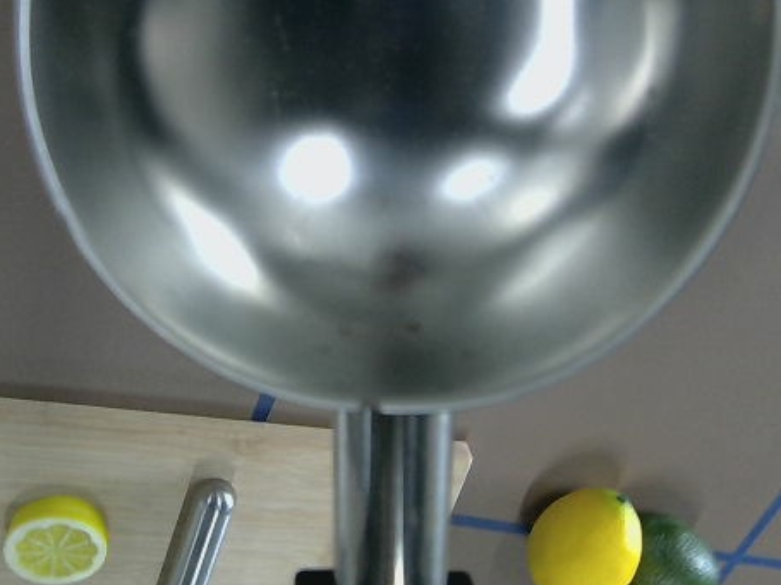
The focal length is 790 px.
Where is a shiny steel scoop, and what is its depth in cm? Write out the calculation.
Position in the image: (400, 62)
Edges: (24, 96), (771, 96)
Apparent size = 771 − 24 = 747 px
Real size ≈ 11.7 cm
Distance = focal length × real size ÷ apparent size = 790 × 11.7 ÷ 747 = 12.4 cm
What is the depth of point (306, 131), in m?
0.122
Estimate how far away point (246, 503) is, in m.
0.492
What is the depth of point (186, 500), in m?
0.484
